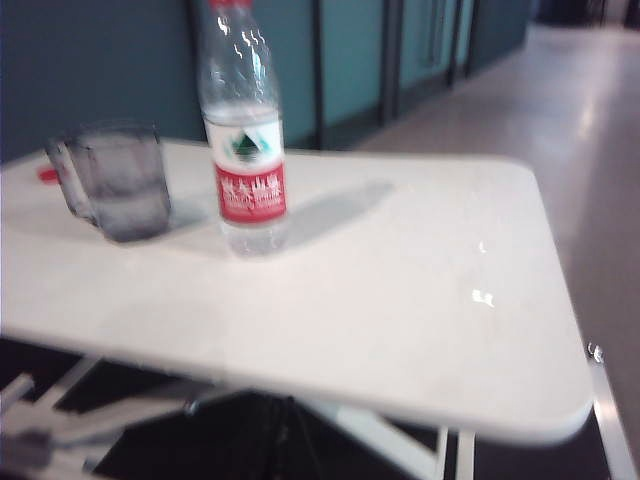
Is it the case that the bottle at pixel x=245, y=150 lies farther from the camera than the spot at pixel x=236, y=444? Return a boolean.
false
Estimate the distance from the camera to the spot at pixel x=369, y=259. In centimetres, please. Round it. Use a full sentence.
In camera coordinates, the spot at pixel x=369, y=259 has a depth of 41 cm.
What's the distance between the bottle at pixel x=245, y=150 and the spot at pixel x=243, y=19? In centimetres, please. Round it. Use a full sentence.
From the bottle at pixel x=245, y=150 to the spot at pixel x=243, y=19 it is 9 cm.
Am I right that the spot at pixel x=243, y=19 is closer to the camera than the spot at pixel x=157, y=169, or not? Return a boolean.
true
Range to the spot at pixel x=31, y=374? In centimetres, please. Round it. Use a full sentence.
In camera coordinates, the spot at pixel x=31, y=374 has a depth of 74 cm.
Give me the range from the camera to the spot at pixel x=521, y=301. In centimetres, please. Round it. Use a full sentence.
In this image, the depth of the spot at pixel x=521, y=301 is roughly 35 cm.
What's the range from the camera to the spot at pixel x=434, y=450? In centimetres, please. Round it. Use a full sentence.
In this image, the depth of the spot at pixel x=434, y=450 is roughly 57 cm.
